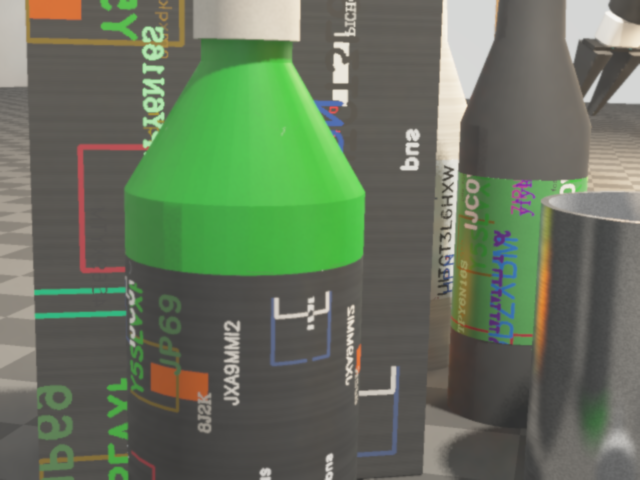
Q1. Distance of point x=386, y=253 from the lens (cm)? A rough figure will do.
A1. 38

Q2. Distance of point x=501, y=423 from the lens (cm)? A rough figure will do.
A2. 46

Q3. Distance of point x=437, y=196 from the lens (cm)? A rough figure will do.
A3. 52

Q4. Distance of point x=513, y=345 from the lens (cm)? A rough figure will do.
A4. 45

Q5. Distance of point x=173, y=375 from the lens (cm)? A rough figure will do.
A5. 27

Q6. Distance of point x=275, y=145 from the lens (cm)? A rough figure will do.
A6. 26

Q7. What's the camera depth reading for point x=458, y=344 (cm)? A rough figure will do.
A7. 47

